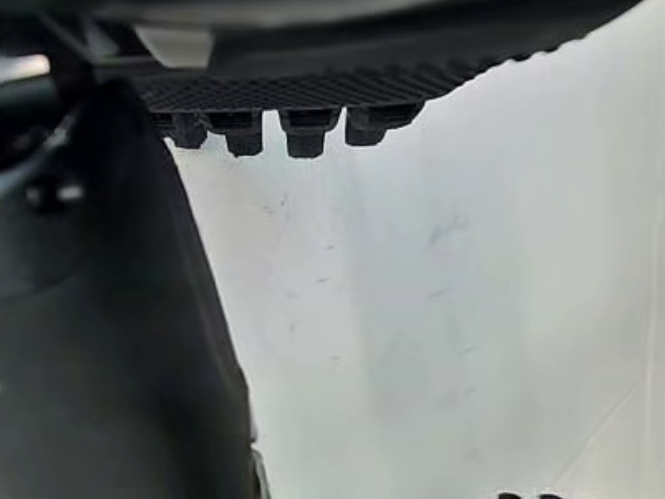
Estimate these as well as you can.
Measured in 3D, the distance from the point at (131, 466) to the point at (577, 189) is 464 mm.
The distance from the camera to the point at (541, 37) is 73 mm.
Depth-wise, of the point at (577, 189) and the point at (0, 42), the nearer is the point at (0, 42).
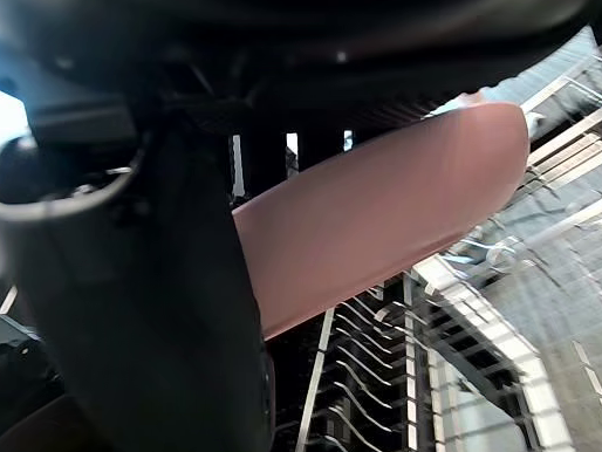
Measured in 3D, the distance from the point at (336, 287) to the point at (88, 136) is 61 mm.
The distance from the camera to the point at (88, 136) is 50 mm.
Depth-wise, of the point at (40, 96) and the point at (336, 287), the nearer is the point at (40, 96).
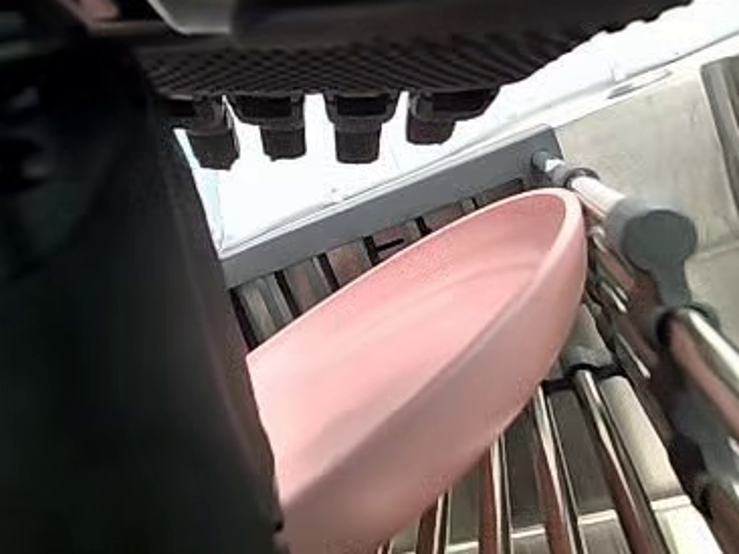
Measured in 3D, the distance from the point at (156, 375) to the point at (263, 462) is 26 mm.
The distance from the camera to the point at (263, 462) is 78 mm.
Depth-wise, of the point at (705, 134) and the point at (725, 17), the nearer is the point at (705, 134).
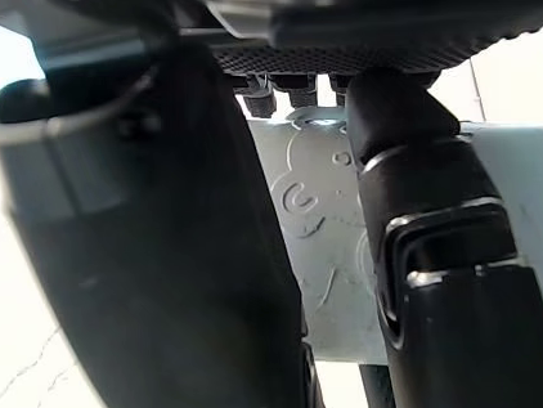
Measured in 3D, the distance from the point at (328, 328) to the point at (256, 310) is 27 mm.
The distance from the camera to the point at (283, 151) is 95 mm.
Depth-wise, of the point at (86, 324) and the point at (328, 328), the nearer is the point at (86, 324).
